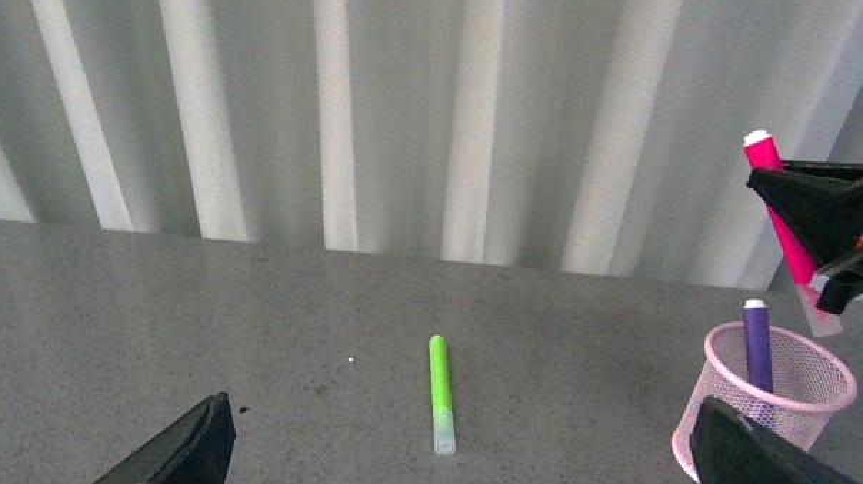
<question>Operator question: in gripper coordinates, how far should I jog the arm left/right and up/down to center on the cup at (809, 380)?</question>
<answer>right 276 mm, down 179 mm</answer>
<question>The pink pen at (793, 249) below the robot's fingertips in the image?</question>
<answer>no</answer>
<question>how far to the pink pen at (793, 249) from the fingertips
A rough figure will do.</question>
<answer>~306 mm</answer>
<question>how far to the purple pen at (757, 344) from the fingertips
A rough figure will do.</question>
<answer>~383 mm</answer>
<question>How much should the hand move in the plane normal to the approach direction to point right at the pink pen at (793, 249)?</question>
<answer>right 210 mm, down 65 mm</answer>
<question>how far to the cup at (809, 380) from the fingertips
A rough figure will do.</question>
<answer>~407 mm</answer>
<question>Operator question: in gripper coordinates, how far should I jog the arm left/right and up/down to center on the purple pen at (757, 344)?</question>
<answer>right 240 mm, down 158 mm</answer>
